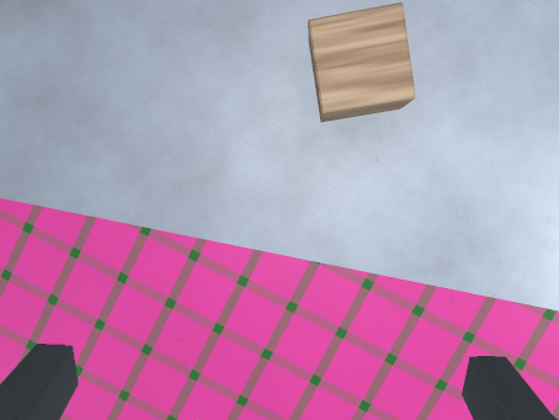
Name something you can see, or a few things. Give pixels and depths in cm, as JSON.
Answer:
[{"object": "block", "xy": [361, 62], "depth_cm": 22.6}]

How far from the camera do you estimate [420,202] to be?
27.0 centimetres

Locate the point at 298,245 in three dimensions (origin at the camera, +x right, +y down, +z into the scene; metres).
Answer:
(0.010, 0.020, 0.277)

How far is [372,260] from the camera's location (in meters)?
0.275

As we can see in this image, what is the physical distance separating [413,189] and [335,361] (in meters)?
0.105

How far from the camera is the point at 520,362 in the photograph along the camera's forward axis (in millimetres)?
274

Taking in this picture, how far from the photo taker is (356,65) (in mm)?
226

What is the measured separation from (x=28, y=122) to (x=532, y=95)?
0.273 meters

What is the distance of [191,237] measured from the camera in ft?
0.923

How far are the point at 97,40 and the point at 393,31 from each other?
6.29 inches

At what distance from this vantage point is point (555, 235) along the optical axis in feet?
0.876

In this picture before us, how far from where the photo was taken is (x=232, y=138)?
0.275m

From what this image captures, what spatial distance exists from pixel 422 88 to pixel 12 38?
22.7 centimetres

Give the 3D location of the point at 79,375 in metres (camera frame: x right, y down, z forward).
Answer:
(-0.117, 0.096, 0.292)

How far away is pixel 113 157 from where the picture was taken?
28.0cm
